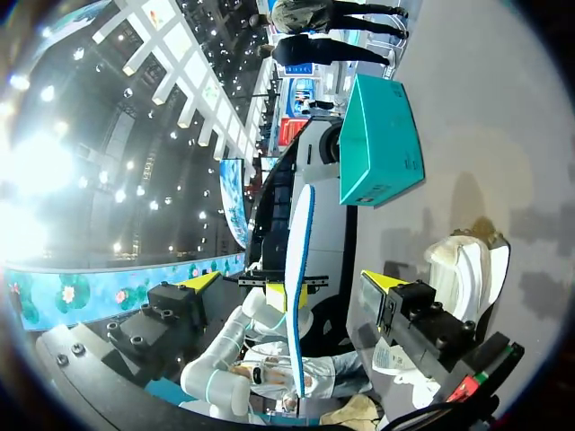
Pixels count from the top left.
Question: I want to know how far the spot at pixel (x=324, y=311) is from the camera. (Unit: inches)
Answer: 94.5 in

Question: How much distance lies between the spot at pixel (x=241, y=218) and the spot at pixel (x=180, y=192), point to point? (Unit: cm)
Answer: 251.9 cm

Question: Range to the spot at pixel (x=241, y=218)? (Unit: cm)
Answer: 710.8 cm

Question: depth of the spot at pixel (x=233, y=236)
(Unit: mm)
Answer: 7224 mm

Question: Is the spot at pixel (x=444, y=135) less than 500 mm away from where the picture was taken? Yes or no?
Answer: yes

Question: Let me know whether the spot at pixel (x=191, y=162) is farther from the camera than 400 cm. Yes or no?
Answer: yes

